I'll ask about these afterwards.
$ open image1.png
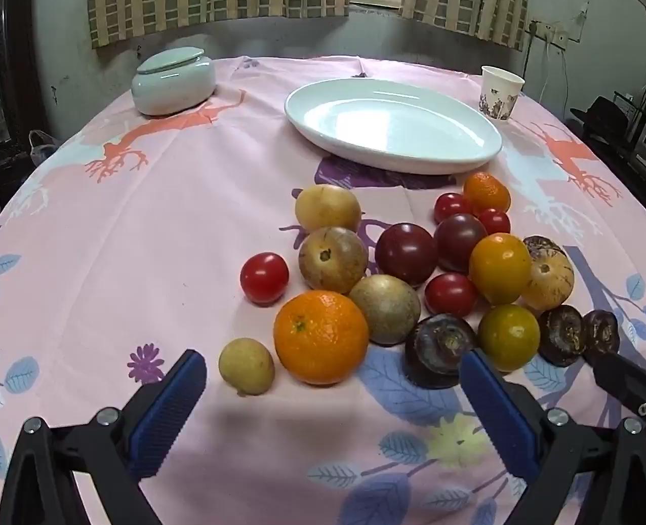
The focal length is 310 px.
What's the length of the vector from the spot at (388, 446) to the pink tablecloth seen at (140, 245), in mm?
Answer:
216 millimeters
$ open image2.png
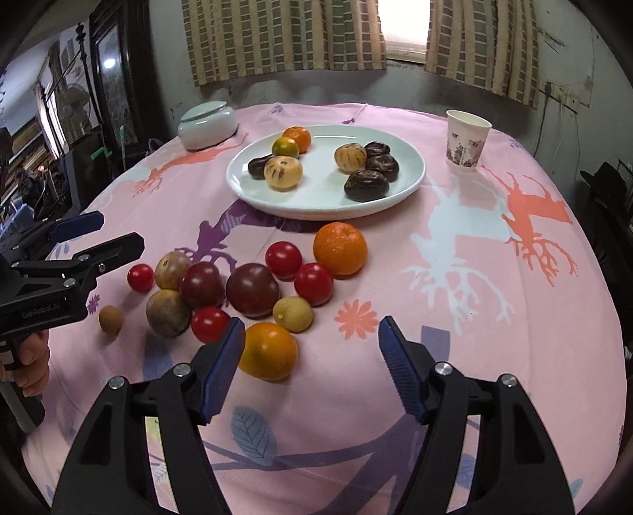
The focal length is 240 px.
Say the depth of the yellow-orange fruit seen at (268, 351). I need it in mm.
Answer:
133 millimeters
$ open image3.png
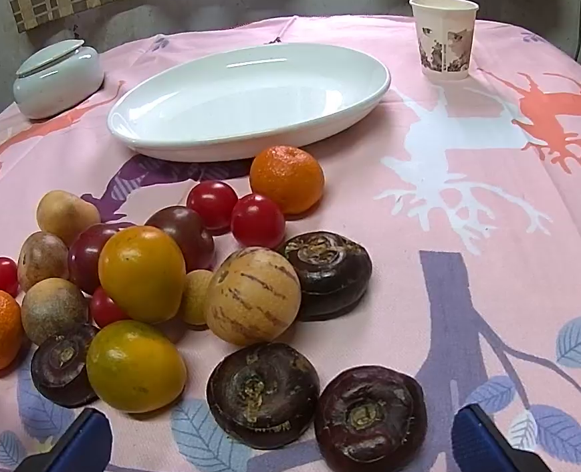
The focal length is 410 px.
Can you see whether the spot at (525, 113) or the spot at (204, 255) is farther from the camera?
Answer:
the spot at (525, 113)
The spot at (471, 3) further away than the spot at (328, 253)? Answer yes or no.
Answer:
yes
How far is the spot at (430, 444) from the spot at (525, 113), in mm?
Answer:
306 millimeters
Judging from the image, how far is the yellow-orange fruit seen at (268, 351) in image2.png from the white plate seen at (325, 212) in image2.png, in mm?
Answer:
124 millimeters
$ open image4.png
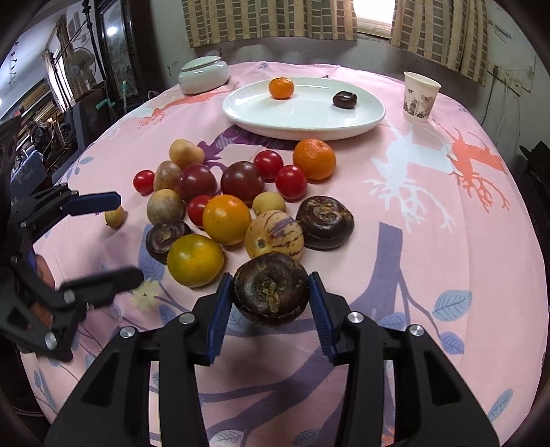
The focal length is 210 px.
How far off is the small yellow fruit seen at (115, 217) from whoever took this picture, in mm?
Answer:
190 millimeters
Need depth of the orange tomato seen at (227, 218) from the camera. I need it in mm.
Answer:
147 millimeters
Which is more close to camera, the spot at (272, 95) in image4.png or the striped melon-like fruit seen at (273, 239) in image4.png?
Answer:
the striped melon-like fruit seen at (273, 239) in image4.png
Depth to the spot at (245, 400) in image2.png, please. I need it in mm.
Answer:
139 millimeters
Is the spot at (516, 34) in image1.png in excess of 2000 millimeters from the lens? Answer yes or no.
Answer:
no
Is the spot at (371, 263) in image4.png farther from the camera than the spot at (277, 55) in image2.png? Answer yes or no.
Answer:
no
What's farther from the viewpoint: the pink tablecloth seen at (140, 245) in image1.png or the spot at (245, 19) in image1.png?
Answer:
the spot at (245, 19) in image1.png
